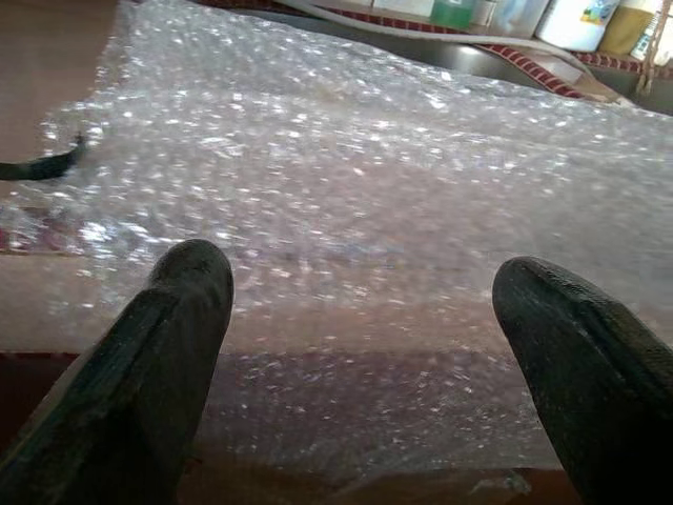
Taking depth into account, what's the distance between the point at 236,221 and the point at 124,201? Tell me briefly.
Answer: approx 3.8 centimetres
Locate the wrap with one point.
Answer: 346,178
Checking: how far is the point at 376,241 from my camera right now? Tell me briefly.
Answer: Around 15.9 centimetres.
